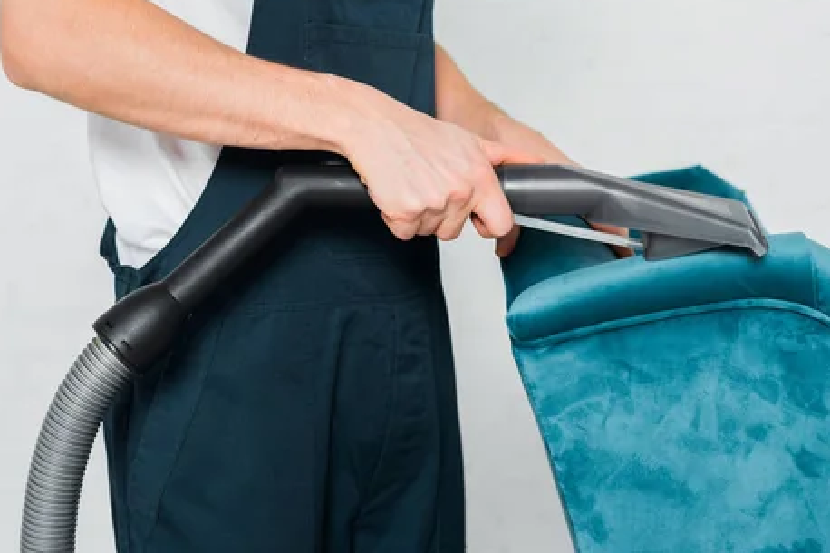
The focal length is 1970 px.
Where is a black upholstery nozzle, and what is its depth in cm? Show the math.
Position in the image: (345, 187)
Edges: (95, 323), (742, 203)
Size in pixels = √((742 - 95)² + (323 - 203)²) = 658 px
Physical size ≈ 46.0 cm
Distance from the camera = focal length · physical size / size in pixels = 1970 · 46.0 / 658 = 137.7 cm
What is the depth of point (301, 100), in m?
1.37
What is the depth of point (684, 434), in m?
1.26
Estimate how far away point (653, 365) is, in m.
1.26
